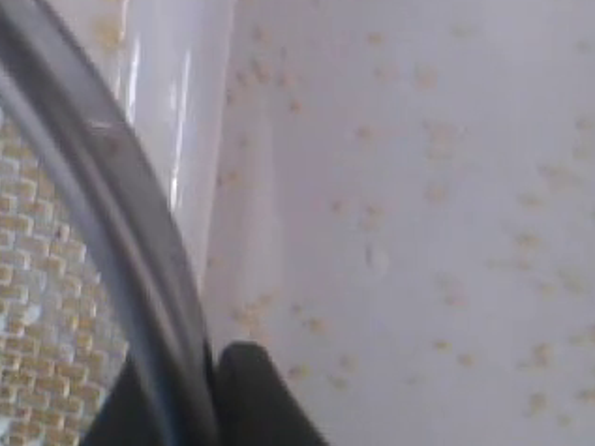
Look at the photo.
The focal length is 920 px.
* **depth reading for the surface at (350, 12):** 15.0 cm
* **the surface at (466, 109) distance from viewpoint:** 15.5 cm
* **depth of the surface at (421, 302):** 16.2 cm
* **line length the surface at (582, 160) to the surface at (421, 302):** 3.5 cm
